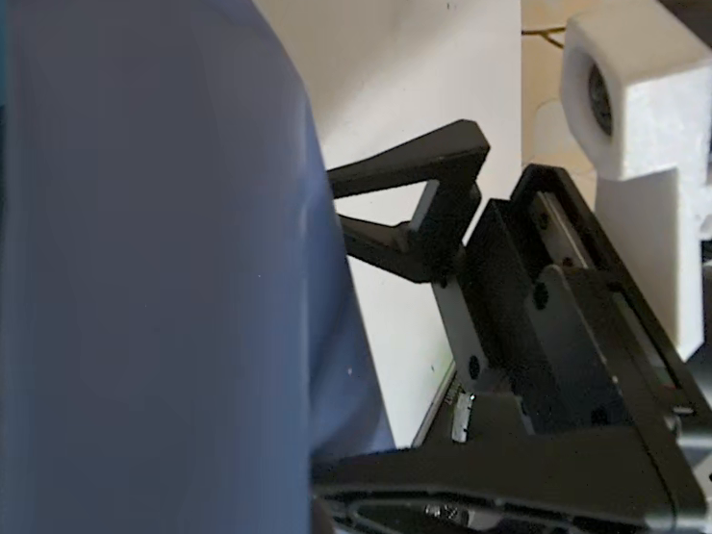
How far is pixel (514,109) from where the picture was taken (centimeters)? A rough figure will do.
65 cm.
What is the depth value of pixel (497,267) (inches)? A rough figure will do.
10 in.
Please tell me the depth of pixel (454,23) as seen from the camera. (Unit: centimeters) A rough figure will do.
46 cm.
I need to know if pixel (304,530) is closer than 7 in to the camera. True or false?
True.
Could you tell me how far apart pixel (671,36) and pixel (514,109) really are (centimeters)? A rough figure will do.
51 cm.
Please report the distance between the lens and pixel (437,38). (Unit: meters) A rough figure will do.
0.43 m.
